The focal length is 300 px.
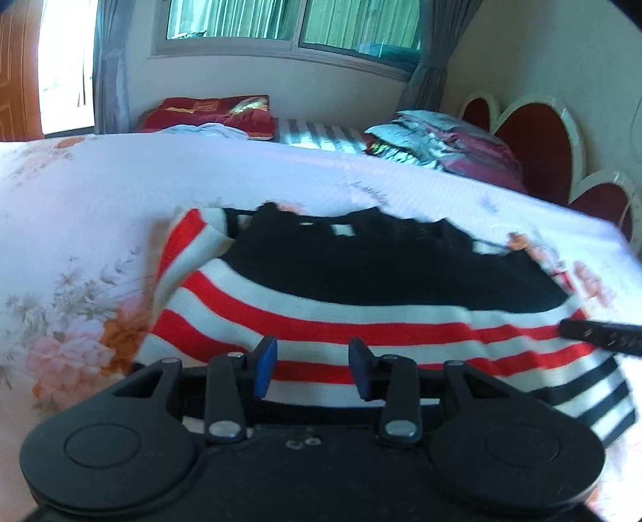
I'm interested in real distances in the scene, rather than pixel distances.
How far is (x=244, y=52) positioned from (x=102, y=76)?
86.6 cm

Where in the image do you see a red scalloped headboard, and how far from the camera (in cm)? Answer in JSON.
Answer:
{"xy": [542, 140], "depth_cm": 102.2}

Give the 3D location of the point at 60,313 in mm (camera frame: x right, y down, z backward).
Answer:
(-193, 31, -165)

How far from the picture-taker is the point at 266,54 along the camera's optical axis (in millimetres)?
1376

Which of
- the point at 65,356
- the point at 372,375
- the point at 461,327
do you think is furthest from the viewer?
the point at 461,327

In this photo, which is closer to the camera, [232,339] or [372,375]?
[372,375]

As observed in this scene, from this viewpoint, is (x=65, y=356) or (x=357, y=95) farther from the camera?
(x=357, y=95)

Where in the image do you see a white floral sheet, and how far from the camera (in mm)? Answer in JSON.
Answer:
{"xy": [80, 225], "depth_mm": 234}

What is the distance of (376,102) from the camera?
5.335ft

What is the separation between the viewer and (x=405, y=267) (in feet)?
0.865

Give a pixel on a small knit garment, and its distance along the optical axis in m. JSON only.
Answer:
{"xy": [361, 305], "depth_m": 0.213}

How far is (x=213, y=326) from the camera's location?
0.170 metres

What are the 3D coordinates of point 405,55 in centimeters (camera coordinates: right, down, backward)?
(62.8, -150.2, -160.1)

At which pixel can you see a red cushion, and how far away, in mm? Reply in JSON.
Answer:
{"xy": [209, 114], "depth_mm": 1208}

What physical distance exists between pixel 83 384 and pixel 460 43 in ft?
7.082

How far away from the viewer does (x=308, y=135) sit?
1410 mm

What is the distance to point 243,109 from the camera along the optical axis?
126.7cm

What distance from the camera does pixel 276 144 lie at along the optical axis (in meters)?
0.446

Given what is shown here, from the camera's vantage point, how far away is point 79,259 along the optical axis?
0.206m

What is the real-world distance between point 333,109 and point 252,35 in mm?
731

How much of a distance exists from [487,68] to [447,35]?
35.7 cm
